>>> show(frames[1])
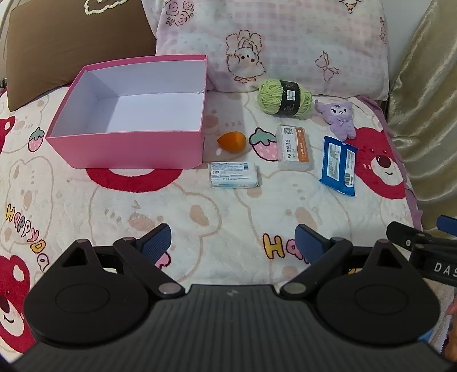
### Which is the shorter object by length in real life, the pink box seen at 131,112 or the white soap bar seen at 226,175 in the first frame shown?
The white soap bar.

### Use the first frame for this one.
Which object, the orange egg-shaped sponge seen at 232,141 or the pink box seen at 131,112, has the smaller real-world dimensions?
The orange egg-shaped sponge.

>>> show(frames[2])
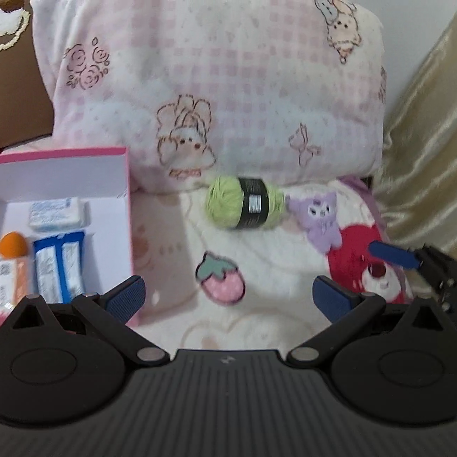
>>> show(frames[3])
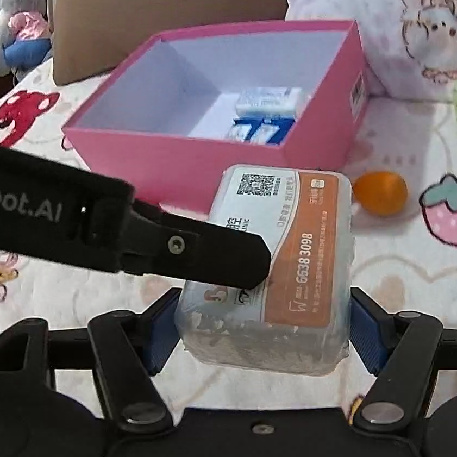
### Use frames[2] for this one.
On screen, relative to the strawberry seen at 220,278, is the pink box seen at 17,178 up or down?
Up.

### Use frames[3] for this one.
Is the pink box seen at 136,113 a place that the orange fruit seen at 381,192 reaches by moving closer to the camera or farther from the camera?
Farther.

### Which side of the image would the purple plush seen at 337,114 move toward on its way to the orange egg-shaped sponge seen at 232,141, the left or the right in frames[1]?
Left.

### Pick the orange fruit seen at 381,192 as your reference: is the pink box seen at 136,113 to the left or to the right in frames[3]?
Left.

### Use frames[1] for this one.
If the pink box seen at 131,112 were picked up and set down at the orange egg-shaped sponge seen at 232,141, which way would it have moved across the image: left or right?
Right.

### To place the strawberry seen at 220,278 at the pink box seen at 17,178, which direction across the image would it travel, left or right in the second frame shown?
Left.

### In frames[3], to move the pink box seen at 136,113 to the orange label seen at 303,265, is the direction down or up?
Down.

